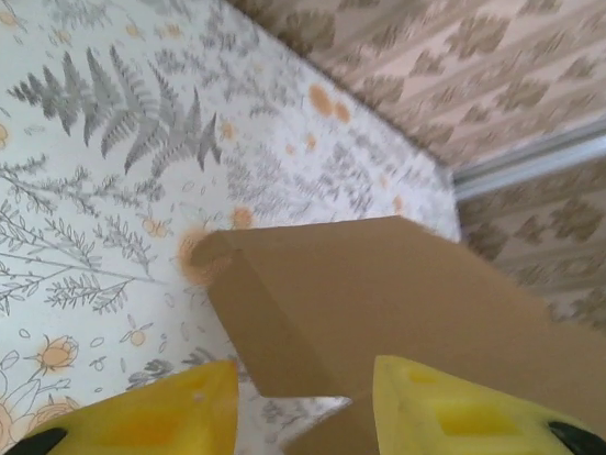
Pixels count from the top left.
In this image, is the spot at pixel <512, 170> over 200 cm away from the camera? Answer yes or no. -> no
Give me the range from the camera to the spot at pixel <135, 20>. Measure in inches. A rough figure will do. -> 13 in
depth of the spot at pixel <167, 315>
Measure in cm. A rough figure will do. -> 30 cm
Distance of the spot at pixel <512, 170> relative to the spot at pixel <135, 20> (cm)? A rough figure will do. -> 61 cm
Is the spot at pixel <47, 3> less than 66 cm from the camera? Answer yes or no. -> yes
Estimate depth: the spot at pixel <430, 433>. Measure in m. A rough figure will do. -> 0.06 m
